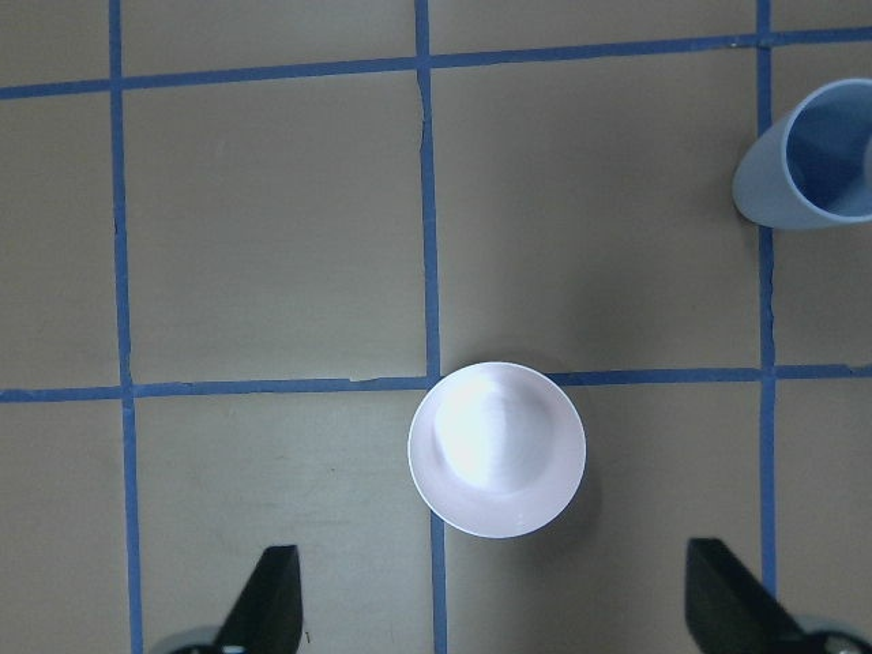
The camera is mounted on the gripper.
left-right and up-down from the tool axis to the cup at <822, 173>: right 239 mm, then up 131 mm
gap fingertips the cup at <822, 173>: 389 mm
